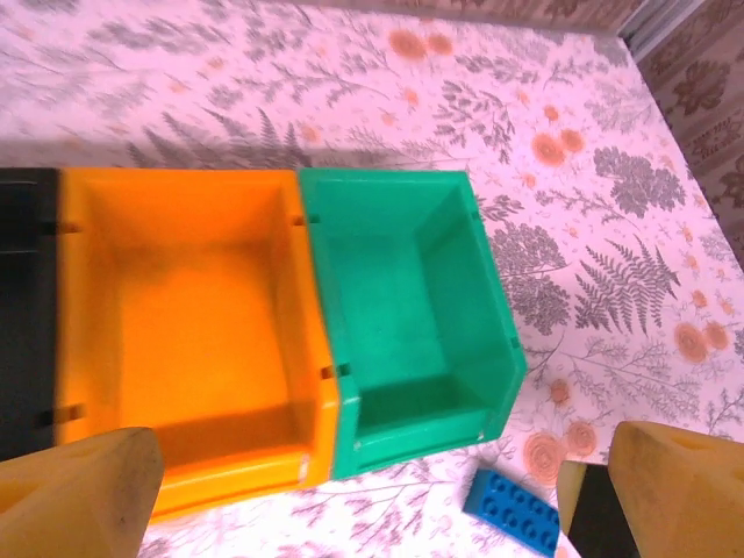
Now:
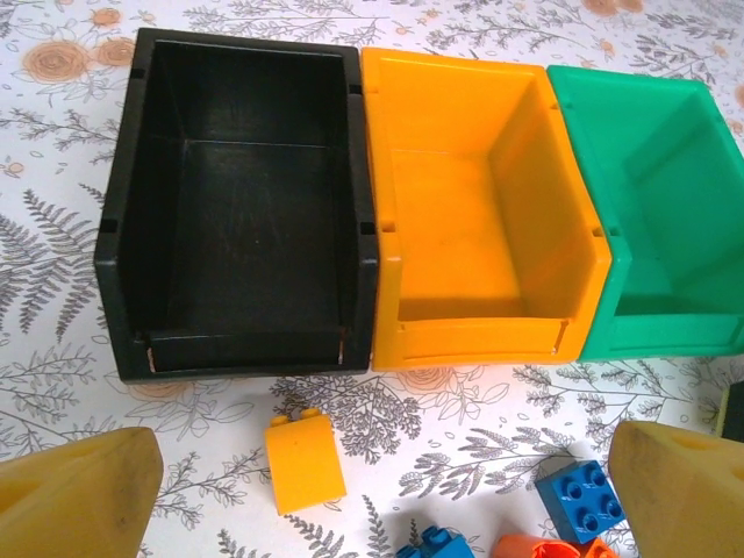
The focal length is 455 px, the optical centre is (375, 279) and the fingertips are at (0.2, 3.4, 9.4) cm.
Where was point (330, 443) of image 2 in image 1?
out of view
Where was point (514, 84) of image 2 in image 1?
[258, 193]
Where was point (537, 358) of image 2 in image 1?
[286, 489]
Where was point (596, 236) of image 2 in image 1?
[325, 378]
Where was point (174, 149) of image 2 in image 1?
out of view
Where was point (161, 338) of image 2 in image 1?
out of view
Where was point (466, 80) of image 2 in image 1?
[201, 192]
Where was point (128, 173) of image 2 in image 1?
out of view
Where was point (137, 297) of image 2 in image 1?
out of view
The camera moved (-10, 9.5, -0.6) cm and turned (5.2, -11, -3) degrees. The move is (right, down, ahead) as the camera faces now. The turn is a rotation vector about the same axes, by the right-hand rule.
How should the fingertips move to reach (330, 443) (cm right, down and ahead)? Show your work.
In image 1: out of view, so can't triangulate
Depth ~ 21.6 cm
Right of the camera = (x - centre x) * depth / focal length = (330 - 375) * 21.6 / 455 = -2.1 cm
Down from the camera = (y - centre y) * depth / focal length = (443 - 279) * 21.6 / 455 = 7.8 cm
Offset = (right, down, depth) - fingertips = (-2.1, 7.8, 21.6) - (0.2, 3.4, 9.4) = (-2.3, 4.4, 12.2) cm
Between the fingers? no
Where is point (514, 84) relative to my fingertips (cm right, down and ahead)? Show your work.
In image 1: (258, 193)
Lens distortion: small
Corrected for the turn = (258, 193) rotated by (-5.2, 11, 3) degrees = (352, 234)
Shift in x = 352 - 514 = -162 px
Pixels from centre = 352 - 375 = -23 px
Depth = (focal length * move right - pixels from centre * move ahead) / shift = (455 * (-10) - (-23) * (-0.6)) / (-162) = (-4550 - 13.8) / (-162) = -4563.8 / (-162) = 28.2 cm
Right of the camera ~ 8.6 cm
Down from the camera ~ -12.2 cm
Offset = (right, down, depth) - fingertips = (8.6, -12.2, 28.2) - (0.2, 3.4, 9.4) = (8.4, -15.6, 18.8) cm
Between the fingers? no
